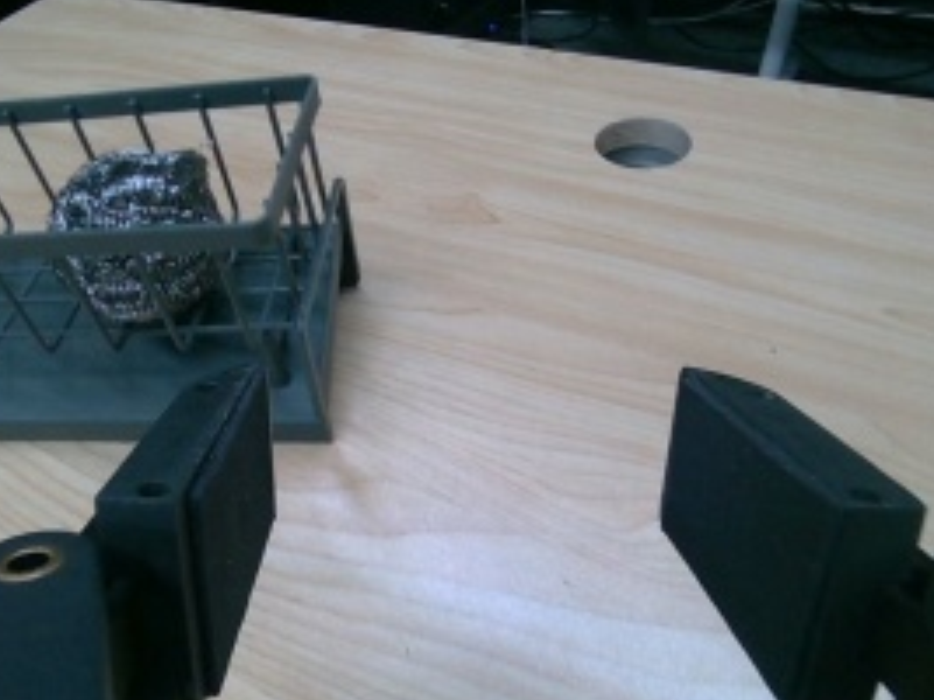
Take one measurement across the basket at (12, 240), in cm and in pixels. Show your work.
Physical span ≈ 13.3 cm
Edges: (12, 103), (12, 435)
Apparent span = 435 - 103 = 332 px
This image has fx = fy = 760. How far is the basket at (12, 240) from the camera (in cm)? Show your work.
Distance = focal length · physical span / apparent span = 760 · 13.3 / 332 = 30.4 cm
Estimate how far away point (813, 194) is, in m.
0.360
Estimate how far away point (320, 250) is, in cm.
29.0
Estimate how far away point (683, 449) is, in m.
0.095
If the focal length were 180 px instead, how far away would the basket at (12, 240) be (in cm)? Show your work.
Distance = focal length · physical span / apparent span = 180 · 13.3 / 332 = 7.2 cm
